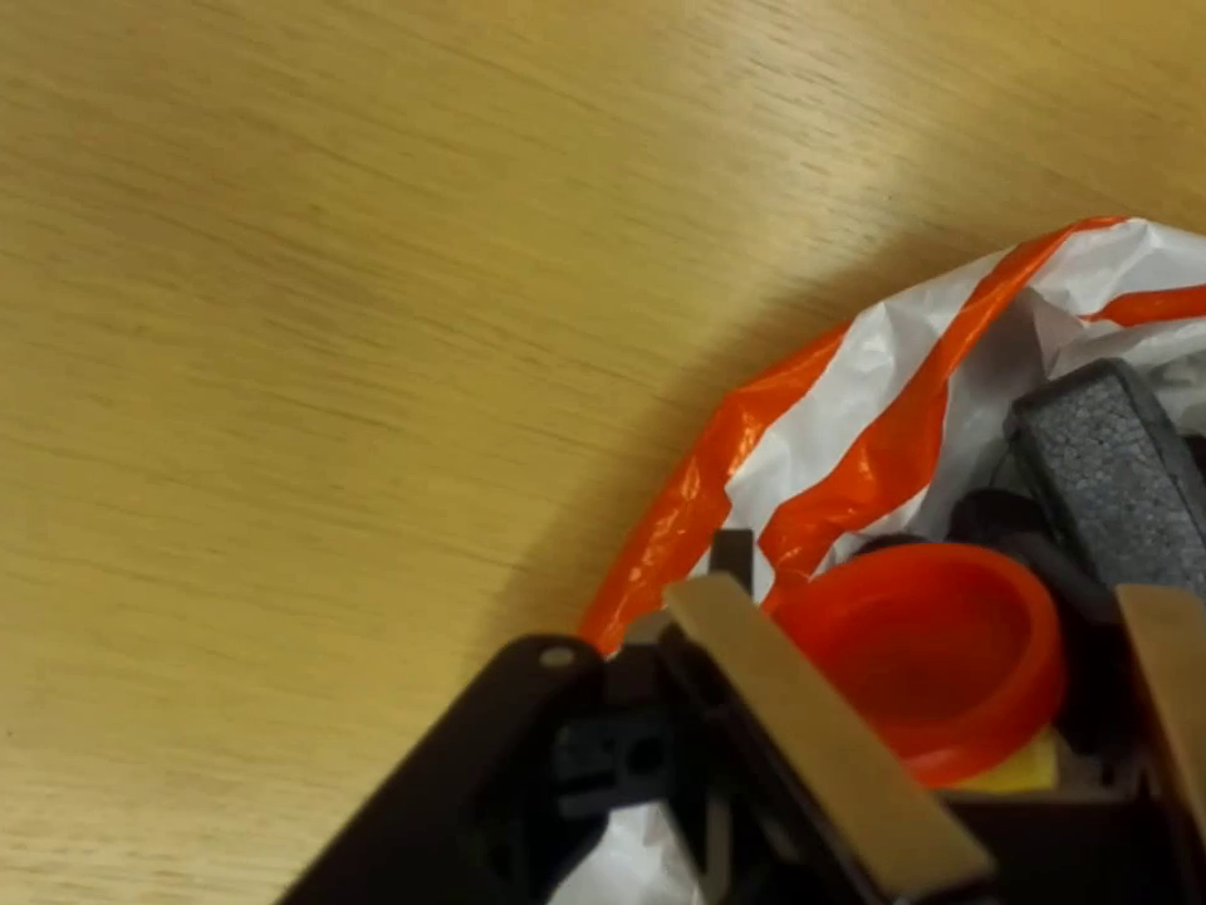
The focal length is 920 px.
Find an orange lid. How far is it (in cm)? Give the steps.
Pixel: (923, 624)
Opposite edges: (866, 556), (1030, 738)
Apparent span = √((1030 − 866)² + (738 − 556)²) = 245 px
Actual span ≈ 3.6 cm
Distance = focal length × actual span / apparent span = 920 × 3.6 / 245 = 13.5 cm
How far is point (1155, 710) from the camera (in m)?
0.10
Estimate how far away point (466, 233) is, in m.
0.24
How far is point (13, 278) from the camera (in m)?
0.22
